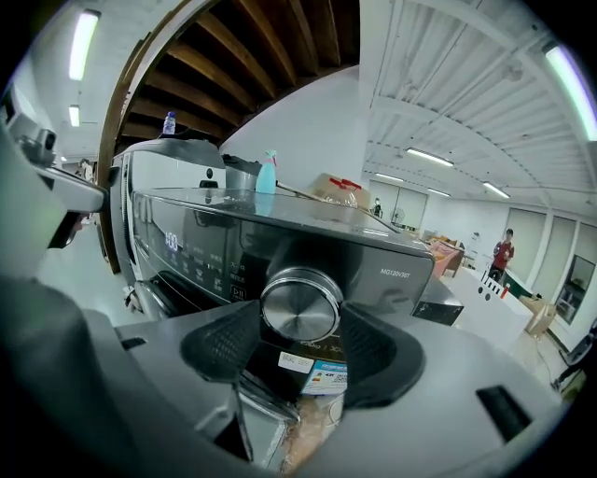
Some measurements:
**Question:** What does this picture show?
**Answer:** A wide-angle view from a gripper with its two black fingers around a silver knob on a dark appliance panel, in a large white room with wooden stairs overhead.

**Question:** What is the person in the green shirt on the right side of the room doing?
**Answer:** The person standing on the right is wearing a red top, not a green shirt.

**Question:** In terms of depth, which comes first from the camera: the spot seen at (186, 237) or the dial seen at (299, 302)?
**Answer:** the dial

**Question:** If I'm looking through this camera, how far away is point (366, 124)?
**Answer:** roughly 1567 mm

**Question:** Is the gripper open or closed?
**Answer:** Partly open, around a knob

